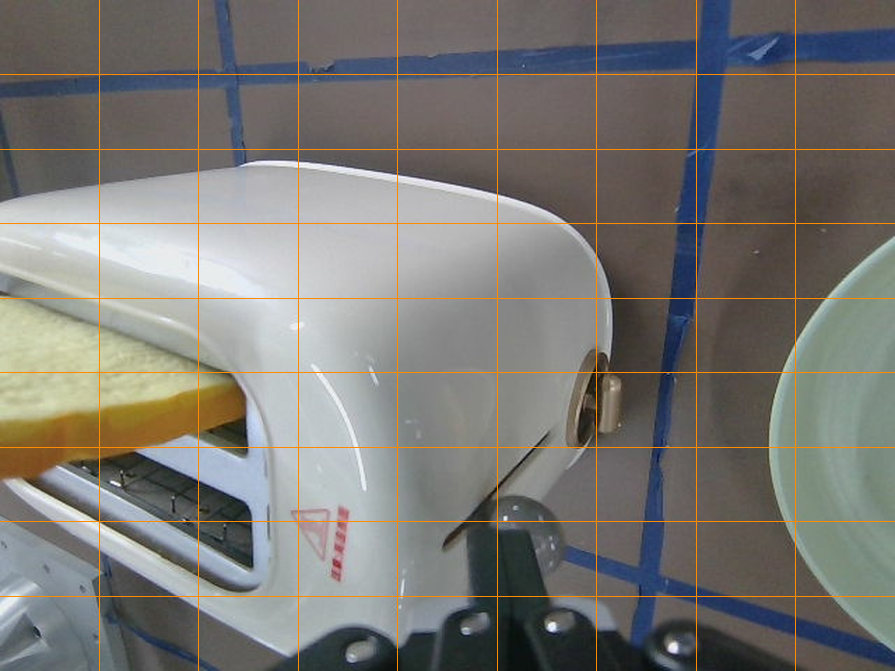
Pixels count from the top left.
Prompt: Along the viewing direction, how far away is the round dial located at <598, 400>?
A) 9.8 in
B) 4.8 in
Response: A) 9.8 in

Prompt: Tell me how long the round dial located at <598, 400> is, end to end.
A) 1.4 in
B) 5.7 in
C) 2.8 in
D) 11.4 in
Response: A) 1.4 in

